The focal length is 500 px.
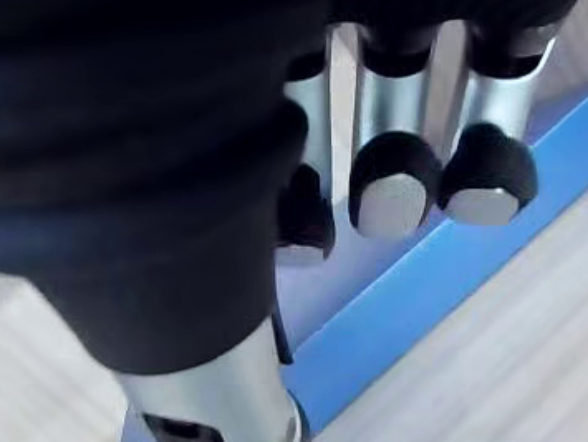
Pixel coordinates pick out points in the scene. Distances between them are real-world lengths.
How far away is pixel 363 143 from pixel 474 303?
147mm

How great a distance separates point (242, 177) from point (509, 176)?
7.7 centimetres

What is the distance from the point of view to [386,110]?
0.125 meters

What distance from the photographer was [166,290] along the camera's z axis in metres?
0.067

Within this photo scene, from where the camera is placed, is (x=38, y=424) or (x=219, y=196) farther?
(x=38, y=424)

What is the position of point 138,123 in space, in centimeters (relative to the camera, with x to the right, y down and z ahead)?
(-1.6, -1.0, 5.4)

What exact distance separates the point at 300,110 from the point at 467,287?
0.674 ft

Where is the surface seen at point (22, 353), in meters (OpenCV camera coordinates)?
(-0.206, 0.101, 0.375)

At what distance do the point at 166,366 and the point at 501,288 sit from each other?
20.9 cm

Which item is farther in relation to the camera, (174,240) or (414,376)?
(414,376)

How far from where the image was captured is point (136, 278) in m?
0.065

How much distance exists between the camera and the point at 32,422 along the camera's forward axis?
0.376 m

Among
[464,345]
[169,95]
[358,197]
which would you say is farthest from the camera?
[464,345]

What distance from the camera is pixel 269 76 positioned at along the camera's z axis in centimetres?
6.2

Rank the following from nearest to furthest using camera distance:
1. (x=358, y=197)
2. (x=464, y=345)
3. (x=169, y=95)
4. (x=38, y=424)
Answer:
(x=169, y=95) < (x=358, y=197) < (x=464, y=345) < (x=38, y=424)

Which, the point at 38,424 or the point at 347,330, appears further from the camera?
the point at 38,424

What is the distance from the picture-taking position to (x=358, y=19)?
0.085m

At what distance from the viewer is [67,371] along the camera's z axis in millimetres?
384

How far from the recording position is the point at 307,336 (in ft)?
0.745

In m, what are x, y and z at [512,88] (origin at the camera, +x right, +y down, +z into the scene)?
(0.052, -0.031, 0.119)

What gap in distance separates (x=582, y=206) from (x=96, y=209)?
0.268 metres

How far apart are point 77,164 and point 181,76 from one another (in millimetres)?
15

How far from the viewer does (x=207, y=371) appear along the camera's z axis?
0.245ft
